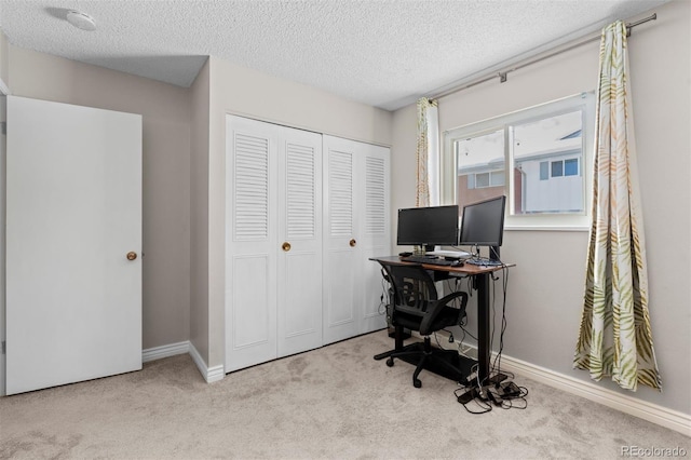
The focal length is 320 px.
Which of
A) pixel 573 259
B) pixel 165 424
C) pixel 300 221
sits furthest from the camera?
pixel 300 221

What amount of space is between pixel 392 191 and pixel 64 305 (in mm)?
3027

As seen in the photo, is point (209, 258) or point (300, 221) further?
point (300, 221)

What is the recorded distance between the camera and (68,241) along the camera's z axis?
2354 mm

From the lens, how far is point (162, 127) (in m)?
2.88

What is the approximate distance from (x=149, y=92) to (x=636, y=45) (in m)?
3.59

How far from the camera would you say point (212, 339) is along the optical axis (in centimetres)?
245

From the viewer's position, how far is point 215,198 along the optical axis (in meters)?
2.48

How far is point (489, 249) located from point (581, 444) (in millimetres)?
1341

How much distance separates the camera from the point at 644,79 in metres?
1.97

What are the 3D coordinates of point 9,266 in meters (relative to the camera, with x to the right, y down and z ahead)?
(-2.27, 0.24, 2.19)

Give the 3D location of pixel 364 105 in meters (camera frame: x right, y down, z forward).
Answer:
(0.20, -1.31, 3.42)

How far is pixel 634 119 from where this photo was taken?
6.56 feet

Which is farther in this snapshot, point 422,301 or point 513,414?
point 422,301

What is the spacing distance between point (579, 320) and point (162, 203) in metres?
3.43

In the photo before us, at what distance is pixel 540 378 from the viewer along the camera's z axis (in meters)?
2.42

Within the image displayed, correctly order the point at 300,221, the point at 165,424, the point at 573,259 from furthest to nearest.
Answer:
the point at 300,221
the point at 573,259
the point at 165,424

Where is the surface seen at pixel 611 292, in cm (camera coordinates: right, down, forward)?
(168, 39, 205)

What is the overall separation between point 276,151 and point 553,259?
233 cm

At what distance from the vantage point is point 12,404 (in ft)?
6.84

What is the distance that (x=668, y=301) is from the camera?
1888mm

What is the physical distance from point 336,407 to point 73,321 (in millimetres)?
2007

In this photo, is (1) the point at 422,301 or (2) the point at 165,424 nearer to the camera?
(2) the point at 165,424
